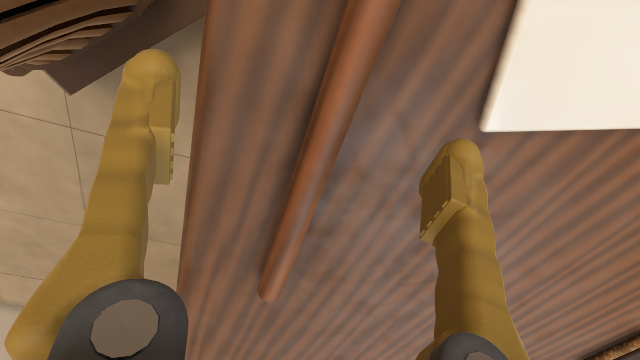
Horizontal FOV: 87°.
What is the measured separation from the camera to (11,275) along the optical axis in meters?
1.611

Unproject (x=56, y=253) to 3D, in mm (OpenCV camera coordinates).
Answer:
(-1166, 325, 1492)

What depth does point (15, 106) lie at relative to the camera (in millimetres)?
1012

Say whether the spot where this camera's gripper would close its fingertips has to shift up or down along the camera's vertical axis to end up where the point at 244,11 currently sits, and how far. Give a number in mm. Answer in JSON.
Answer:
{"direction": "up", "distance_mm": 52}

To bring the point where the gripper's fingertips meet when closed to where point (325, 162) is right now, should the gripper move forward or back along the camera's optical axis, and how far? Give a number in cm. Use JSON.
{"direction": "forward", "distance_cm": 4.1}

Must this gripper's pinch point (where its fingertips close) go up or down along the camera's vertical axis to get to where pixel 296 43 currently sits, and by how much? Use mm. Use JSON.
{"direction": "up", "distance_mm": 42}

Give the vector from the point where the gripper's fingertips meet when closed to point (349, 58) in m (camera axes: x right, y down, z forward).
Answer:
(0.014, -0.029, 0.005)

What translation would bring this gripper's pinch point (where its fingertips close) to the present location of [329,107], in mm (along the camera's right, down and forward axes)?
(6, -12, 21)

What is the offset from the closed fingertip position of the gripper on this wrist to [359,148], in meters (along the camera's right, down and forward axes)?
(0.025, 0.003, 0.059)

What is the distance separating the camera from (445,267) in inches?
4.01

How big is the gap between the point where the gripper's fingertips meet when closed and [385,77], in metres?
0.054

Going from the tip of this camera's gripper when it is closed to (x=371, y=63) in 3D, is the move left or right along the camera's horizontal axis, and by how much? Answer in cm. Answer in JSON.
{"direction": "right", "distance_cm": 2.4}

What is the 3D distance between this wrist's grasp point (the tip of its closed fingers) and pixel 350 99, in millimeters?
28

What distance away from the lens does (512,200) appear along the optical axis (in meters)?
0.219

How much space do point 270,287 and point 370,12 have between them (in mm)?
200

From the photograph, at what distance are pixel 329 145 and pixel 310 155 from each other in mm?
12

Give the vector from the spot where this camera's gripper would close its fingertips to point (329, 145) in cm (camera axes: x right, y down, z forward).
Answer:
(0.7, 0.4, 3.4)

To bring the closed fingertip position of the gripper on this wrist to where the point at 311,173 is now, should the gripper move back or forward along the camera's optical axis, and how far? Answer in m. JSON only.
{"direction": "forward", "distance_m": 0.046}

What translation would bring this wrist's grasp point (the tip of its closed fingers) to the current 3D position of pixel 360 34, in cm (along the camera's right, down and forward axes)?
(1.8, -3.6, -0.1)
